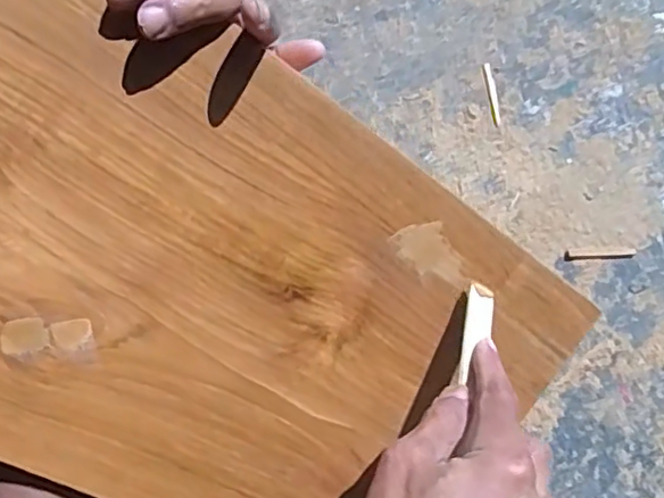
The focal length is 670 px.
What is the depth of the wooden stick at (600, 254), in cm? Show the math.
Opposite edges: (564, 254), (636, 253)
Physical size ~ 5.8 cm
Size in the image = sqrt((636 - 564)**2 + (254 - 253)**2) = 72 px
Distance = focal length * physical size / size in the image = 670 * 5.8 / 72 = 54.0 cm
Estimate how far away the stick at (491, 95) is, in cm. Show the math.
Opposite edges: (486, 62), (498, 126)
Physical size ~ 5.7 cm
Size in the image = sqrt((498 - 486)**2 + (126 - 62)**2) = 65 px
Distance = focal length * physical size / size in the image = 670 * 5.7 / 65 = 58.8 cm
